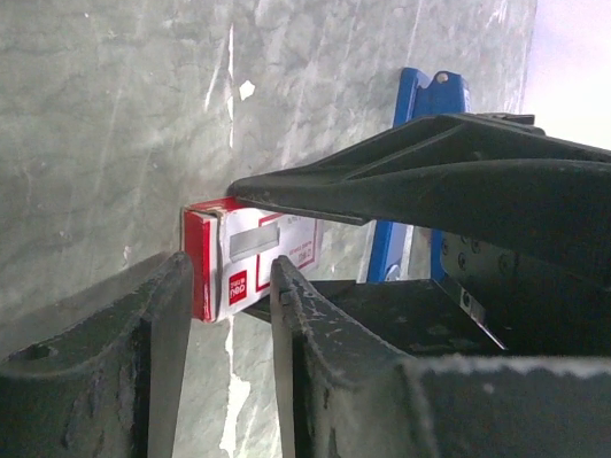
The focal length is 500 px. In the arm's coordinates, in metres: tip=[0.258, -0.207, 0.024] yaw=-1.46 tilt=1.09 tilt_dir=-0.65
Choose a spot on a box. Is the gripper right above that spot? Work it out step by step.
Box: at (236, 237)
Where the gripper would land: (203, 257)
Gap right in the image ≈ 0.015 m
Gap up in the image ≈ 0.003 m
Image right, in the arm's axes = (cos(yaw), sin(yaw)) = (cos(-1.46), sin(-1.46)) = (0.111, -0.994)
Image up, in the arm's axes = (-sin(yaw), cos(yaw)) = (0.994, 0.111)
Move = gap right × image right + gap up × image up = 0.015 × (0.111, -0.994) + 0.003 × (0.994, 0.111) = (0.005, -0.015) m
Target = tip + move = (0.258, -0.207) + (0.005, -0.015) = (0.263, -0.222) m
Distance to move = √(0.005² + (-0.015)²) = 0.016 m
Lined up (within 0.02 m)? 0.016 < 0.02, so yes
